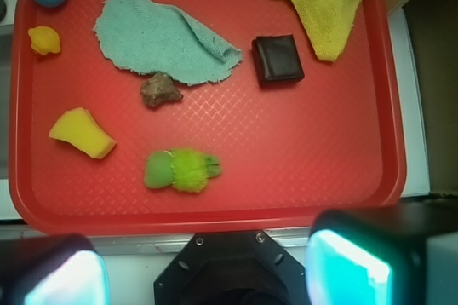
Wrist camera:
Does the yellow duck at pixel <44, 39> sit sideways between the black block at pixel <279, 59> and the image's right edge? no
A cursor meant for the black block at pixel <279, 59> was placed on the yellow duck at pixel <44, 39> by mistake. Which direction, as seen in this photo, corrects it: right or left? right
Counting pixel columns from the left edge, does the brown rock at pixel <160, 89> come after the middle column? no
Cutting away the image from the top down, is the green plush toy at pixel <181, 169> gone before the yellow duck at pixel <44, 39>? no
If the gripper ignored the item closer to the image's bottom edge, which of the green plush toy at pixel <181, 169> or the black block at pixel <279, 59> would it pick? the black block
